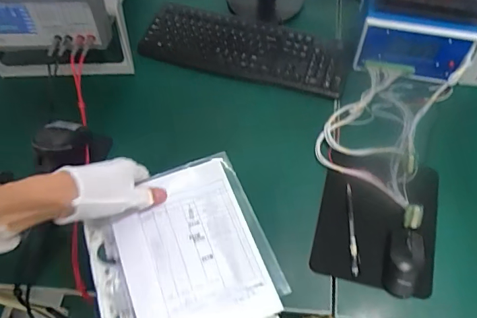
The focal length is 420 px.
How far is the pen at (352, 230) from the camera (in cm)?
71.1
